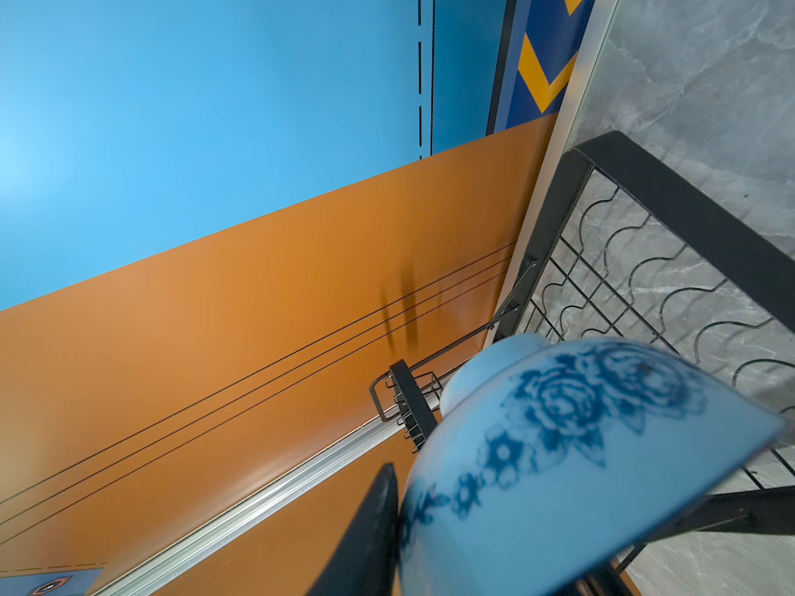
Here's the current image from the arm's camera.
is the blue-white floral bowl @ (573, 465) more right than the gripper fingers

yes

Where is the blue-white floral bowl @ (573, 465) vertically relative to where my hand is pointing, in the wrist camera image, in meters? Number only. Use signs: + is down.

-0.034

Depth to the blue-white floral bowl @ (573, 465), please. Measure in meters. Number only.

0.061

